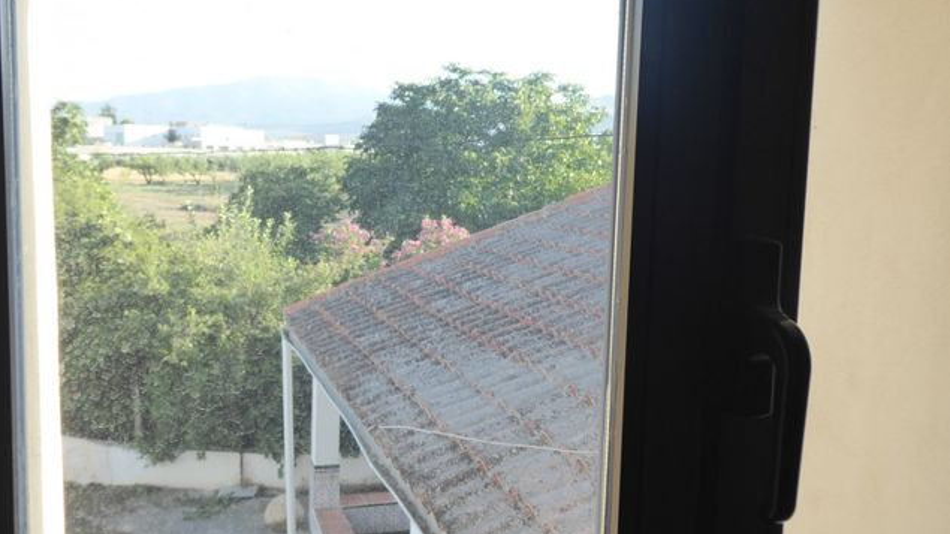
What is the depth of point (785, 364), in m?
0.576
